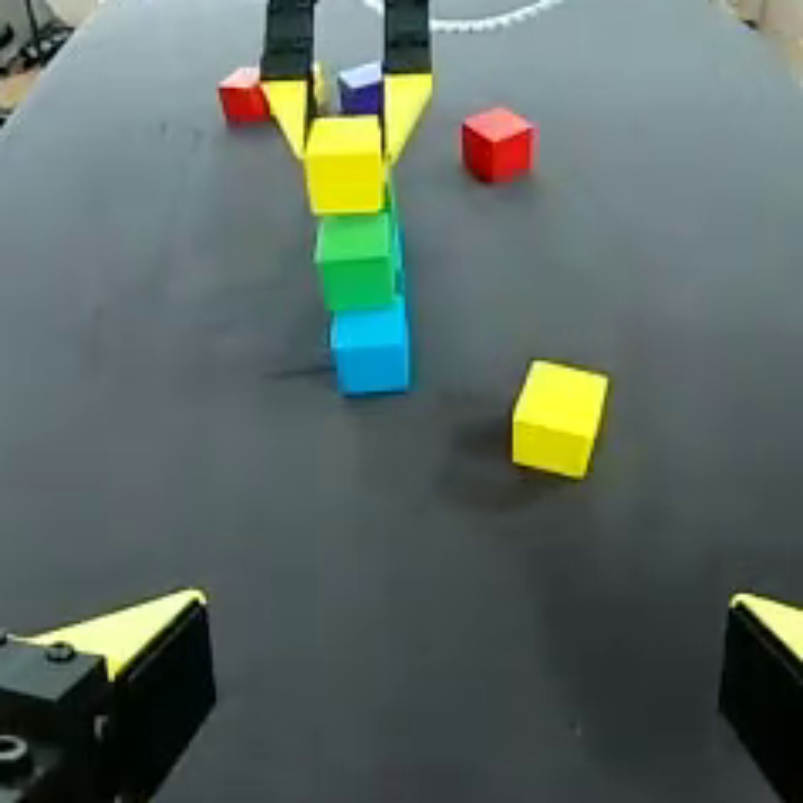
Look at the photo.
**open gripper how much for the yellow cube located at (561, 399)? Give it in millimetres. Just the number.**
33

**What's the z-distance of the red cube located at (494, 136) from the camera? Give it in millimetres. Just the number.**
397

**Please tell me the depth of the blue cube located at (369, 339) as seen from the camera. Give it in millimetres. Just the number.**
293

